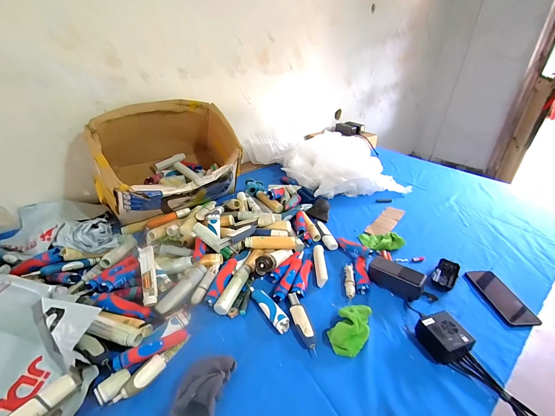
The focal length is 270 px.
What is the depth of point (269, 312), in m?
0.611
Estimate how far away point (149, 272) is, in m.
0.632
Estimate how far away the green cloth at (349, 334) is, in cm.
57.3
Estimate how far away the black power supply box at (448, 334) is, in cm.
54.3
